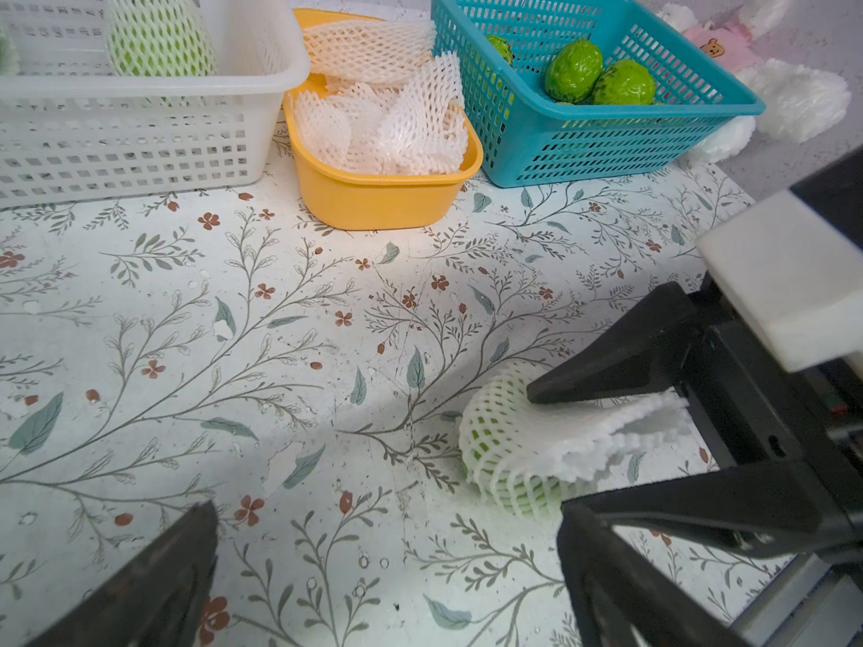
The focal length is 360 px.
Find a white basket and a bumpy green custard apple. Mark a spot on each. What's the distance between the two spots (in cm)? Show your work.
White basket: at (63, 133), depth ~ 21.4 cm
Bumpy green custard apple: at (574, 70), depth ~ 48.9 cm
Gap across the image ~ 48.9 cm
Depth gap = 48.9 - 21.4 = 27.5 cm
Distance = sqrt(gap across the image**2 + depth gap**2) = sqrt(48.9**2 + 27.5**2) = 56.1 cm
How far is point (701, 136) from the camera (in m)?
0.427
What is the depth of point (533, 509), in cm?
18.0
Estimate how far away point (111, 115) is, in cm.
21.3
